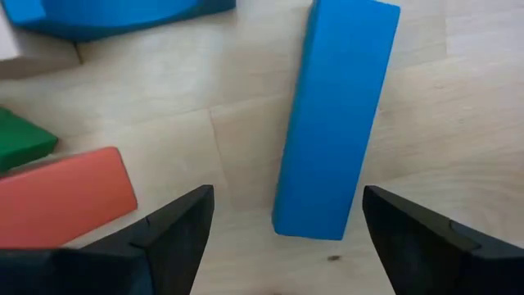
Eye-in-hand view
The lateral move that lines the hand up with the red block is 8.4 cm to the left.
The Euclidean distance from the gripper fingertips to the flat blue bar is 3.4 cm.
